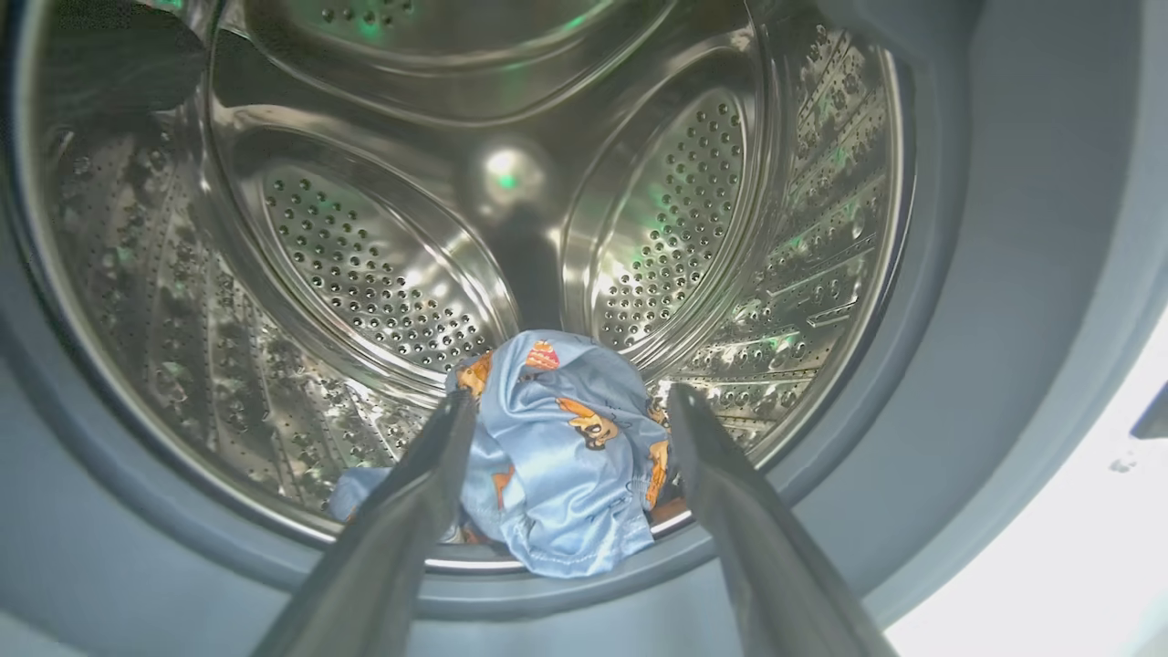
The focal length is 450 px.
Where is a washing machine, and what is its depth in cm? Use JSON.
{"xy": [342, 170], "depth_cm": 38.7}
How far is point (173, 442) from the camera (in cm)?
18.0
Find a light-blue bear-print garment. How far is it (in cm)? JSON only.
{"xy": [569, 464], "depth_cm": 23.9}
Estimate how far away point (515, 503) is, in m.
0.236
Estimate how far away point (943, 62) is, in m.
0.120
